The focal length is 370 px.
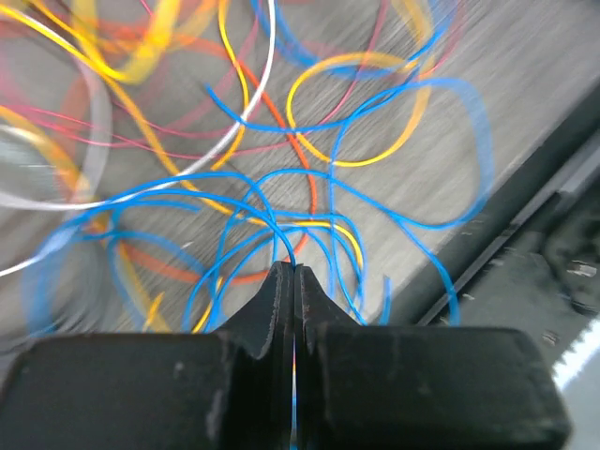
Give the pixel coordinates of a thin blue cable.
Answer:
(284,242)

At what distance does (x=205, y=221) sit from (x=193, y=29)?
0.291 ft

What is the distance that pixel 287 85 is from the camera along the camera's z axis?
0.183 m

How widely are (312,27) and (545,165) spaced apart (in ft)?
0.609

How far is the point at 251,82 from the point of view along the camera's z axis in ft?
0.580

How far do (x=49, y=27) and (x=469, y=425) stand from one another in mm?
191

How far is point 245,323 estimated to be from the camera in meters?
0.083

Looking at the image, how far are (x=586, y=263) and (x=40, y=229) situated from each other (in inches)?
12.99

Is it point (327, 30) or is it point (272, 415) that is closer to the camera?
point (272, 415)

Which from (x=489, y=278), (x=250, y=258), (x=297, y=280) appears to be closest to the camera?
(x=297, y=280)

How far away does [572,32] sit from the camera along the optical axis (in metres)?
0.228

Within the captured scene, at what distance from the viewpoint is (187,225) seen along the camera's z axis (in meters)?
0.181

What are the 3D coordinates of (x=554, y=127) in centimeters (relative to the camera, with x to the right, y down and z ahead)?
(16.6, -6.5, 23.9)

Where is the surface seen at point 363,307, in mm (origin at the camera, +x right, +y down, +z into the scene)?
(37, 48, 220)

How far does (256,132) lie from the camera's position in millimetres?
183

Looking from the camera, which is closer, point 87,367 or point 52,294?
point 87,367

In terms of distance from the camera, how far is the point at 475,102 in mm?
217

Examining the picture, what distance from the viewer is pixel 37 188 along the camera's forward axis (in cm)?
15.7
